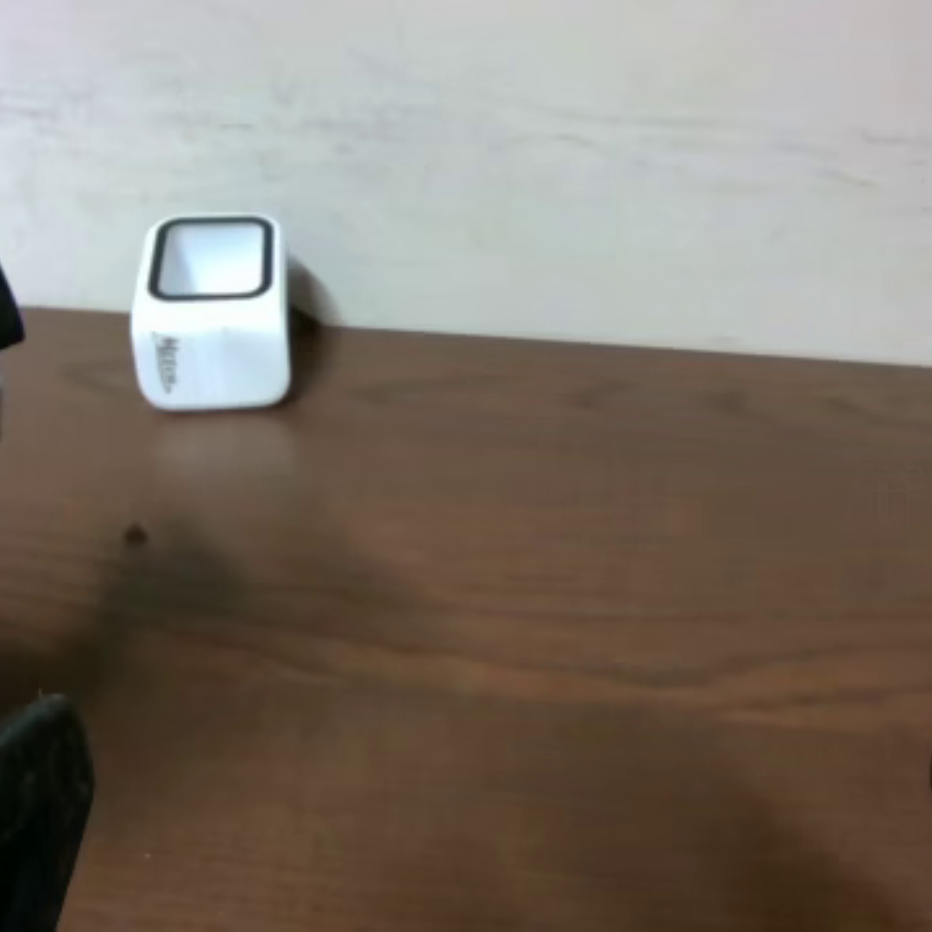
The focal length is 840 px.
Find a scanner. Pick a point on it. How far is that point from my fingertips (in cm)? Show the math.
Where the fingertips would meet: at (498, 770), depth ≈ 9.5 cm
Scanner: at (216, 309), depth ≈ 47.8 cm
Ahead = object depth − fingertip depth = 47.8 − 9.5 = 38.3 cm
Right of the fingertips ≈ -16.1 cm
Down from the fingertips ≈ -12.2 cm
Total distance = √(ahead² + right² + down²) = √(38.3² + (-16.1)² + (-12.2)²) = 43.3 cm
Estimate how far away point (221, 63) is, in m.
0.534
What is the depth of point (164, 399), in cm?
49.0
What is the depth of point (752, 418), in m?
0.515
